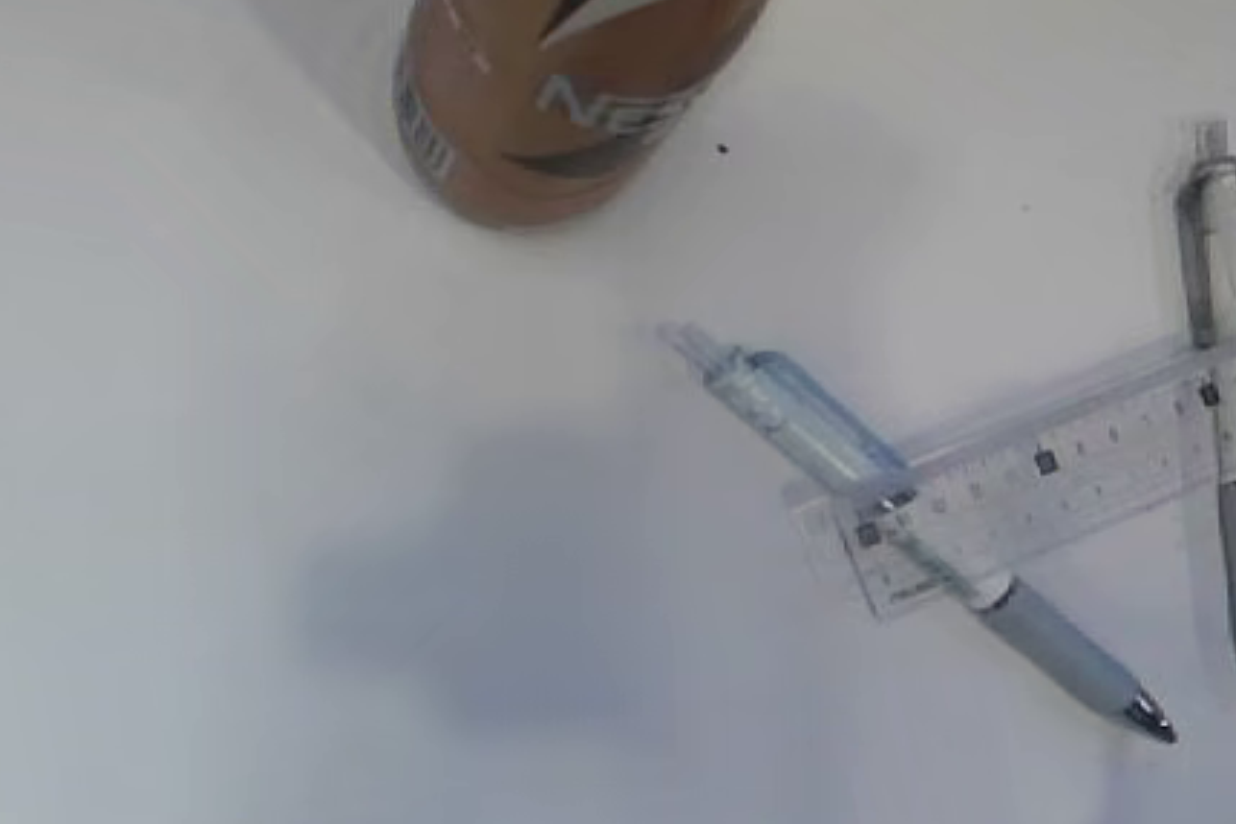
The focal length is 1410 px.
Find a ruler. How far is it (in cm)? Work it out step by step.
Pixel: (1076, 468)
Opposite edges: (1075, 395), (1126, 517)
Span in the image = √((1126 − 1075)² + (517 − 395)²) = 132 px
Real span ≈ 3.2 cm
Depth = focal length × real span / span in the image = 1410 × 3.2 / 132 = 34.2 cm
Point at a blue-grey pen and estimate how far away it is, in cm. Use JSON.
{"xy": [762, 390], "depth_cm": 31.7}
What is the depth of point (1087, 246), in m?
0.357
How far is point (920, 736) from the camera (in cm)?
32.4
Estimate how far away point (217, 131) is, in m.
0.304
